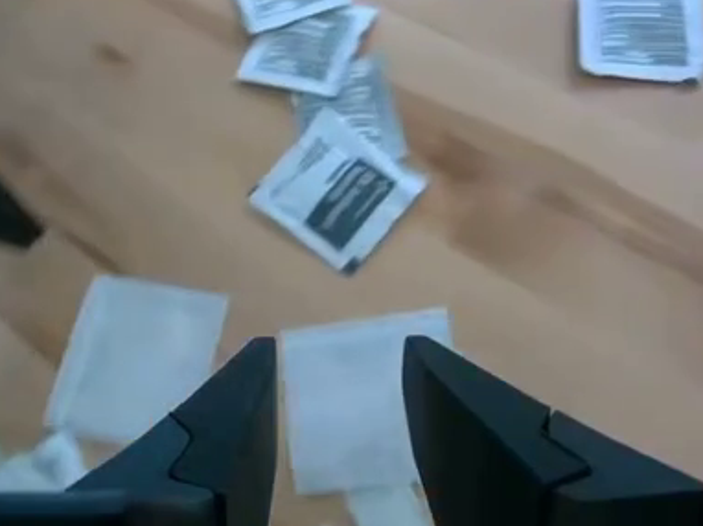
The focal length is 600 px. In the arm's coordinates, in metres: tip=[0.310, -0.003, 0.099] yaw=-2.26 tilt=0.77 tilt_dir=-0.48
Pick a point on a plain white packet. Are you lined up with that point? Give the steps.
Plain white packet: at (346, 401)
Spot straight below the gripper: (390, 439)
Offset right in the image ≈ -0.015 m
Offset up in the image ≈ 0.014 m
Image right, in the arm's axes = (cos(yaw), sin(yaw)) = (cos(-2.26), sin(-2.26)) = (-0.636, -0.772)
Image up, in the arm's axes = (-sin(yaw), cos(yaw)) = (0.772, -0.636)
Move = offset right × image right + offset up × image up = -0.015 × (-0.636, -0.772) + 0.014 × (0.772, -0.636) = (0.020, 0.003) m
Goal = tip + move = (0.310, -0.003) + (0.020, 0.003) = (0.330, 0.000) m
Length of the move = √(0.020² + 0.003²) = 0.02022 m
Lined up (within 0.02 m)? 0.02022 ≥ 0.02, so no
